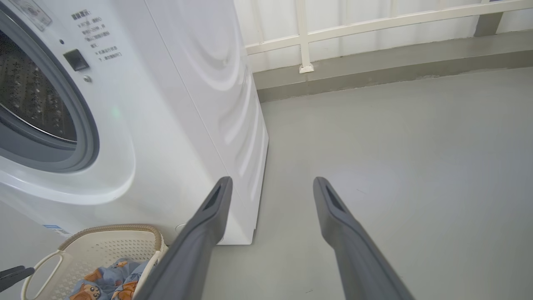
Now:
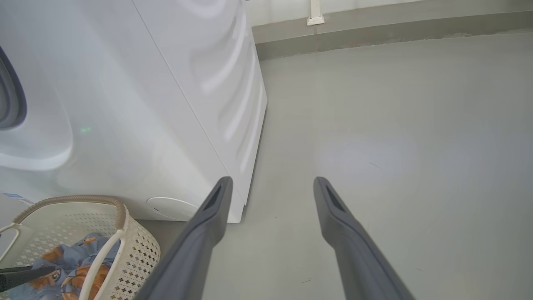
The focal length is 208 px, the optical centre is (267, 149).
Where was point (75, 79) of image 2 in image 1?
[150, 142]
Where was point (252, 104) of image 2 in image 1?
[257, 144]
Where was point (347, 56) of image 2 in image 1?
[334, 98]
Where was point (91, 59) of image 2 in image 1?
[165, 132]
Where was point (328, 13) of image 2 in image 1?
[316, 60]
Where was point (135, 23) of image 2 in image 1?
[190, 108]
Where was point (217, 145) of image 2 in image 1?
[234, 180]
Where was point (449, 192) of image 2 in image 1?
[420, 212]
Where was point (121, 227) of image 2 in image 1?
[159, 249]
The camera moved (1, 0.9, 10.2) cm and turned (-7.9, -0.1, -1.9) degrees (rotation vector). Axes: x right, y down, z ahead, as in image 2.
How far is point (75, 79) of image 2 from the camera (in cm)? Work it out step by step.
Same point in image 1: (150, 142)
Lens distortion: too large to triangulate
Estimated depth ≈ 17.3 cm
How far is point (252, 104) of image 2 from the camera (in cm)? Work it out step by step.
Same point in image 1: (257, 144)
Lens distortion: small
Without the rotation = (257, 144) rotated by (7.9, 0.1, 1.9) degrees = (258, 115)
Shift in y = 115 - 104 = 11 px
Pixels from centre = 115 - 149 = -34 px
Depth = (focal length × move down - pixels from centre × move ahead) / shift = (208 × 0.9 - (-34) × 10.2) / 11 = (187.2 - (-346.8)) / 11 = 534 / 11 = 48.5 cm
